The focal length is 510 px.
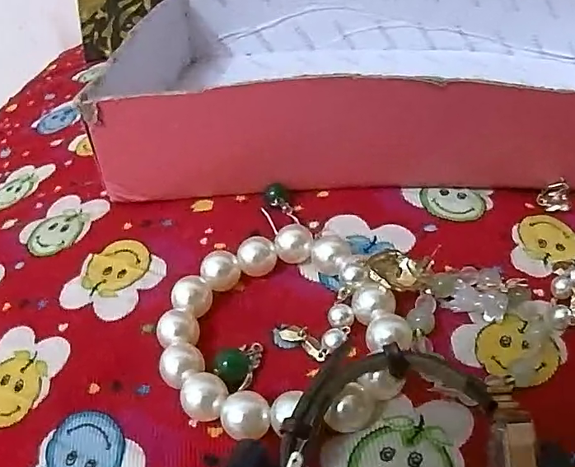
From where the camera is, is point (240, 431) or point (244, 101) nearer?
point (240, 431)

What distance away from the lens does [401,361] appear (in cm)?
12.9

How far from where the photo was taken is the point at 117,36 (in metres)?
0.373

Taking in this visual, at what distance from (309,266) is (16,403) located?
11.1 centimetres

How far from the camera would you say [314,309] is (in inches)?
6.35

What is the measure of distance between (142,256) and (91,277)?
21mm

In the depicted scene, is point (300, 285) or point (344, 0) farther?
point (344, 0)

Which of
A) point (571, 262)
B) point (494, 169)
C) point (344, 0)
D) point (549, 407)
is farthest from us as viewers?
point (344, 0)

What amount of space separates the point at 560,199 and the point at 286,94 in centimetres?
12.0

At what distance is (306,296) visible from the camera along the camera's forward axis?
6.56 inches

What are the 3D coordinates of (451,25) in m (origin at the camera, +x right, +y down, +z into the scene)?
(0.102, -0.145, 0.314)

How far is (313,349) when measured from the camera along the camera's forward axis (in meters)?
0.148

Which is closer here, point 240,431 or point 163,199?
point 240,431

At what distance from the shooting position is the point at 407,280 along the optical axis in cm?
15.5

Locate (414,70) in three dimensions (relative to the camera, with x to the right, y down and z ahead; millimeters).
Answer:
(73, -101, 293)

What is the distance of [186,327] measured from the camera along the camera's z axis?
0.150 metres

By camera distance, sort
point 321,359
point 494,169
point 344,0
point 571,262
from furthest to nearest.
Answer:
1. point 344,0
2. point 494,169
3. point 571,262
4. point 321,359

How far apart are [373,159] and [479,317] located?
7.4cm

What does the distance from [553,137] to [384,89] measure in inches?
2.75

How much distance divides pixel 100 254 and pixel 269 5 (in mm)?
206

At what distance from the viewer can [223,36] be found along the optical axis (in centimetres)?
32.8

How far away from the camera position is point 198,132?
18.7cm

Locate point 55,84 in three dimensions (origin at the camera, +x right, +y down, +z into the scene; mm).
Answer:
(-179, -117, 348)
